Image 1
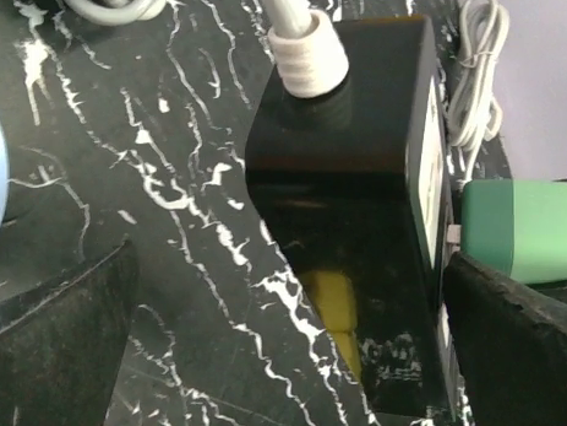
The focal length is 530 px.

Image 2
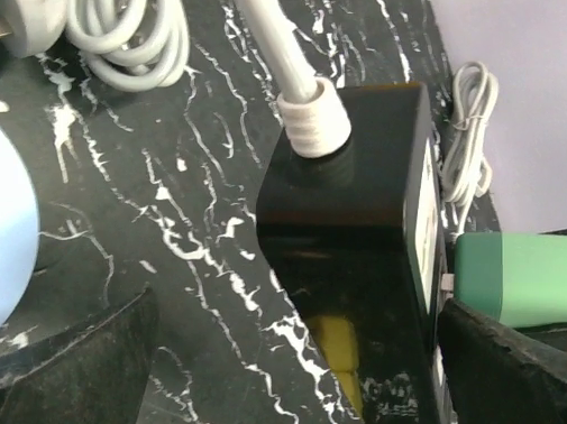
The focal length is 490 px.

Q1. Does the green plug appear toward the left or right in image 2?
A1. Right.

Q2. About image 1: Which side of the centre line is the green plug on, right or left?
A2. Right.

